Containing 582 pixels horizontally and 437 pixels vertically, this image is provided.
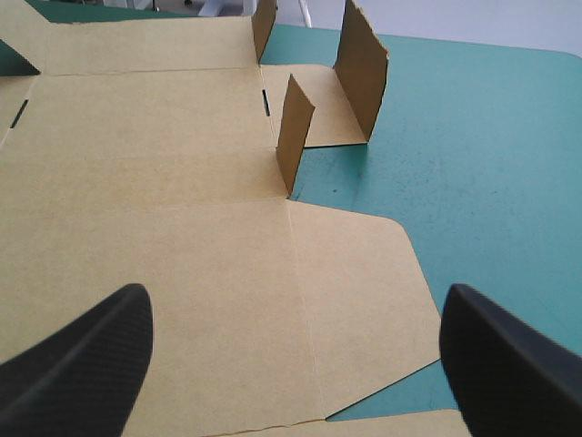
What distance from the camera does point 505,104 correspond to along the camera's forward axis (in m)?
0.571

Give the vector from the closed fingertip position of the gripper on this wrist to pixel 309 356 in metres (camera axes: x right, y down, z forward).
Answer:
(0.012, 0.076, 0.185)

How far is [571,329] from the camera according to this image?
0.339 meters

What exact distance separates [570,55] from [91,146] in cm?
68.9

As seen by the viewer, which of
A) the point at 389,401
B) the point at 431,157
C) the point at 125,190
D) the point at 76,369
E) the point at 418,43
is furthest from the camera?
the point at 418,43

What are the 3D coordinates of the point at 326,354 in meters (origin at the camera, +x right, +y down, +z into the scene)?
(0.025, 0.108, 0.309)

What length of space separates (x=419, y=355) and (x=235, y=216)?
0.613 feet

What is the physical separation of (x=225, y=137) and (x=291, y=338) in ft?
0.793

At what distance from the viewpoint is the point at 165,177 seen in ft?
1.404

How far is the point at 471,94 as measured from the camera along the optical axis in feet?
1.921

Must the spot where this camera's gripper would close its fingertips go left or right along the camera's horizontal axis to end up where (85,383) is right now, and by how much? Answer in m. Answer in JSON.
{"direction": "left", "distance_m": 0.041}

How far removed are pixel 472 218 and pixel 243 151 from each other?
0.232 meters

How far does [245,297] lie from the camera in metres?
0.338

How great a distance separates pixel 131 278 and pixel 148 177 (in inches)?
4.55

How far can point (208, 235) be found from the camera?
1.246 ft

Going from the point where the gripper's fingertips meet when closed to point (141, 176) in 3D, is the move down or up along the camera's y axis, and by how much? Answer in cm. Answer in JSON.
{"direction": "up", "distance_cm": 5.2}

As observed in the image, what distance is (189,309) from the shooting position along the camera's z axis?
0.327 meters

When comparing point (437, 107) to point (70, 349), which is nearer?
point (70, 349)

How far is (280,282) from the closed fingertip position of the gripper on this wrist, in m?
0.230

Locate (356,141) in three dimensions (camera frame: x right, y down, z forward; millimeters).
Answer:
(72, -61, 491)

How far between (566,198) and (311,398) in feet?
1.077

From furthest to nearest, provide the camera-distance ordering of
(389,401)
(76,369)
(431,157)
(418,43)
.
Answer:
(418,43)
(431,157)
(389,401)
(76,369)

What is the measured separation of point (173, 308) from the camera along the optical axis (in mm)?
327

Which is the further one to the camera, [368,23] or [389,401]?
[368,23]

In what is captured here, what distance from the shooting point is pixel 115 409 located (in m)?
0.101

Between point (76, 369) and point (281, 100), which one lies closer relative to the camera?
point (76, 369)

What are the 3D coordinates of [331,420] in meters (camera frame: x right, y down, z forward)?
(0.025, 0.137, 0.278)
